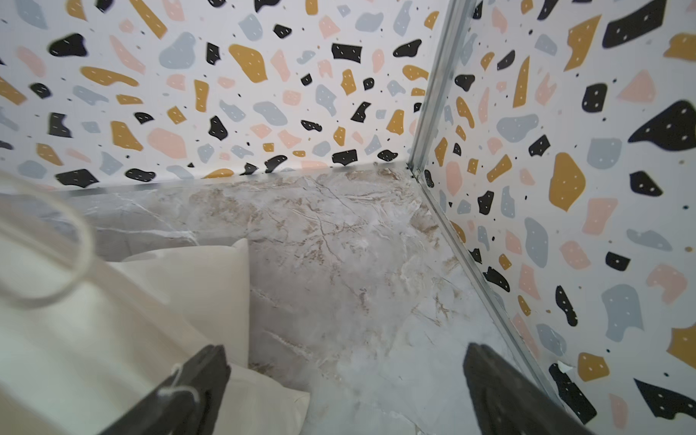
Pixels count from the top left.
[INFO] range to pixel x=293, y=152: 20.3 inches
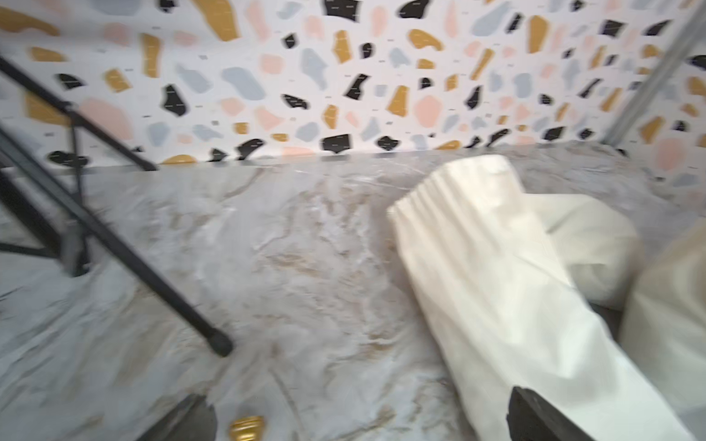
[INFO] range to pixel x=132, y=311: 12.3 inches
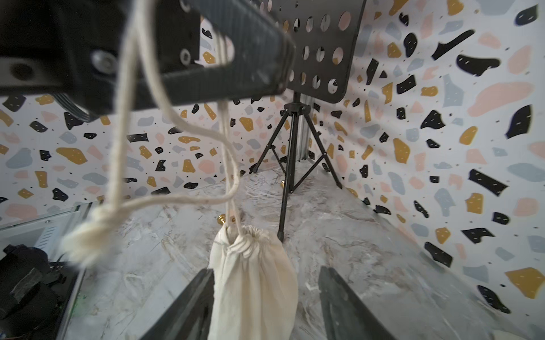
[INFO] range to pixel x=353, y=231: 19.8 inches
